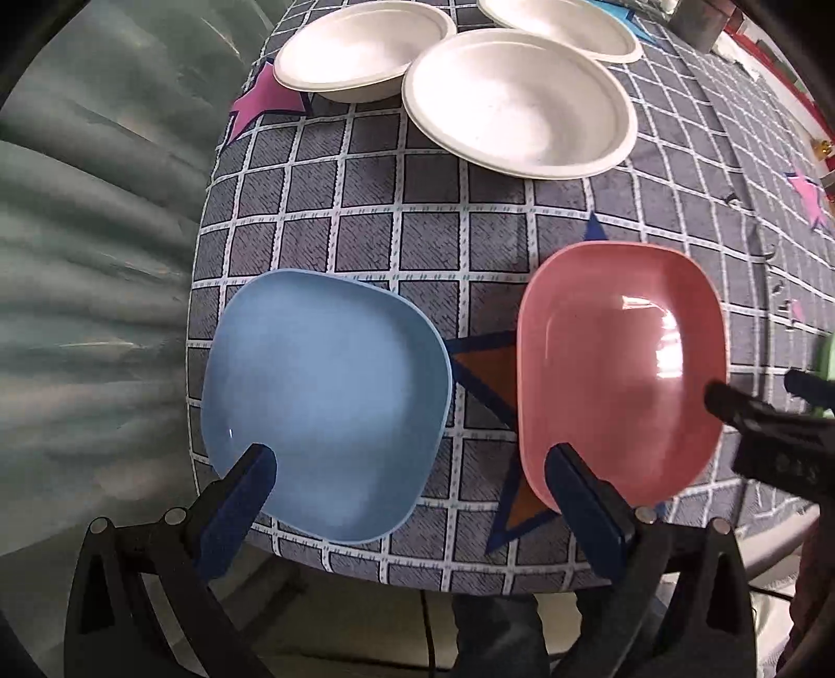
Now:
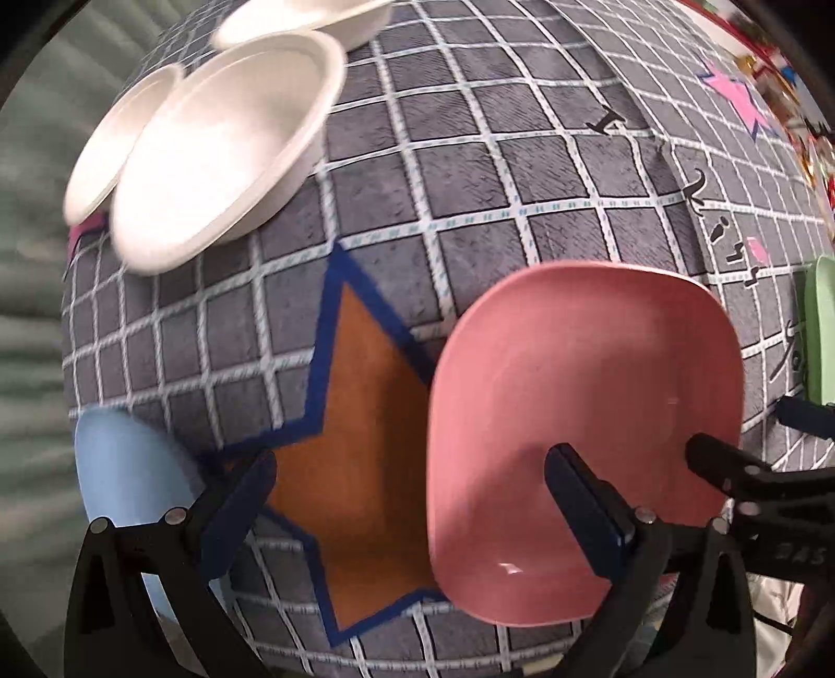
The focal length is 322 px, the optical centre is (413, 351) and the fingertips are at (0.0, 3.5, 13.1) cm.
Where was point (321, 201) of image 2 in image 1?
[582, 182]
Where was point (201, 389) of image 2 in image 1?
[455, 282]
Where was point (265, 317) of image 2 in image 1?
[536, 244]
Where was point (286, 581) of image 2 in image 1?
[479, 479]
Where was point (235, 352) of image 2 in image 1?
[502, 262]
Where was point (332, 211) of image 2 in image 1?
[589, 192]
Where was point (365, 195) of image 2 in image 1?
[610, 191]
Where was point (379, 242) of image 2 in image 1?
[618, 226]
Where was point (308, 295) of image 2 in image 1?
[573, 242]
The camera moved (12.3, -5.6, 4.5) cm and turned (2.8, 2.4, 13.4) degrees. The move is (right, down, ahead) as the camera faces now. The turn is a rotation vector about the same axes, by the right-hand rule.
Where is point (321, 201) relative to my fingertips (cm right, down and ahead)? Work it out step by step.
Same point in image 1: (582, 182)
Lens distortion: too large to triangulate
Depth by eye ≈ 14.0 cm
Right of the camera ≈ -4.5 cm
Down from the camera ≈ -7.3 cm
From the fingertips = (right, down, depth) - fingertips = (-4.5, -7.3, 14.0) - (0.0, 3.5, 13.1) = (-4.5, -10.8, 0.9) cm
Would closing now pinch that exact spot? no
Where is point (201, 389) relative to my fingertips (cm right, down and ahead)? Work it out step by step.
Same point in image 1: (455, 282)
Lens distortion: too large to triangulate
Depth by eye ≈ 14.7 cm
Right of the camera ≈ -11.6 cm
Down from the camera ≈ 2.1 cm
From the fingertips = (right, down, depth) - fingertips = (-11.6, 2.1, 14.7) - (0.0, 3.5, 13.1) = (-11.6, -1.4, 1.6) cm
Would closing now pinch that exact spot? no
